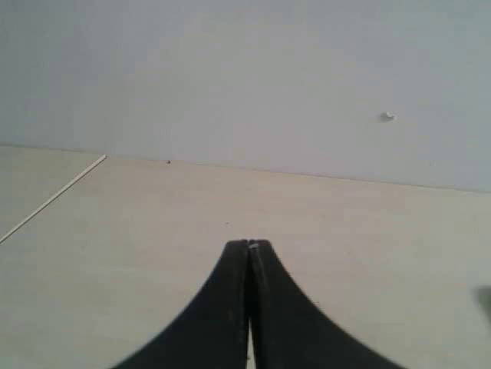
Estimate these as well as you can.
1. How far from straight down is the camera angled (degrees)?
64 degrees.
